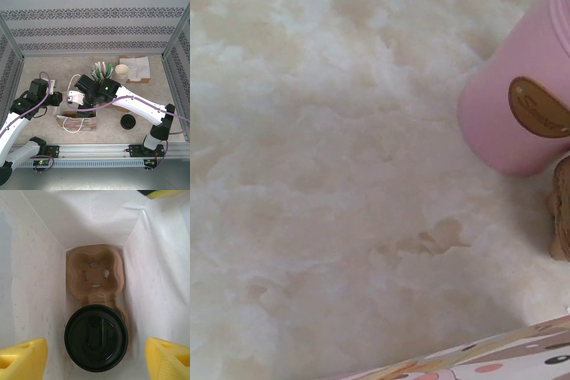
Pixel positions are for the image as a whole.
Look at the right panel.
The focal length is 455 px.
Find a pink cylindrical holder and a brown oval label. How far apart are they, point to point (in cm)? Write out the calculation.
Pink cylindrical holder: pixel (503, 124), depth ≈ 34.9 cm
Brown oval label: pixel (543, 107), depth ≈ 31.2 cm
Offset in the image plane ≈ 2.0 cm
Depth offset = 34.9 - 31.2 = 3.7 cm
Total distance = sqrt(offset in the image plane^2 + depth offset^2) = sqrt(2.0^2 + 3.7^2) = 4.2 cm
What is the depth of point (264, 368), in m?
0.300
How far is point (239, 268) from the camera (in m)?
0.312
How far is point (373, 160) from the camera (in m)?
0.364
